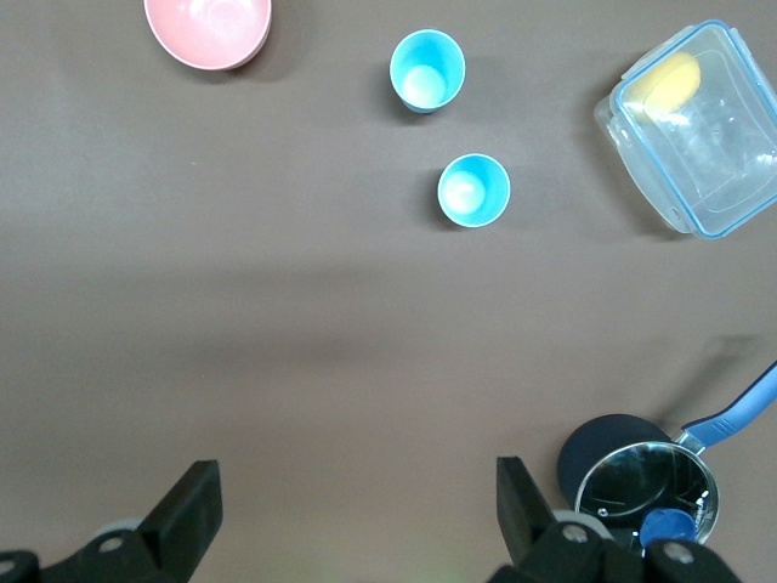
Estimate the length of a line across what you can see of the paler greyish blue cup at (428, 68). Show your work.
Physical size ≈ 8.5 cm
Edges: (396, 90), (459, 48)
Size in the image = √((459 - 396)² + (90 - 48)²) = 76 px
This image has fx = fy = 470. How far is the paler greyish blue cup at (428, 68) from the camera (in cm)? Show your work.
Distance = focal length × physical size / size in the image = 470 × 8.5 / 76 = 52.6 cm
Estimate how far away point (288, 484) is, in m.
0.654
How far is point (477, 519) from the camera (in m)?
0.658
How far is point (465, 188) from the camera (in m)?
0.574
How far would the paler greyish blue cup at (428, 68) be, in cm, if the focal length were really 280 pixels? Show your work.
Distance = focal length × physical size / size in the image = 280 × 8.5 / 76 = 31.3 cm
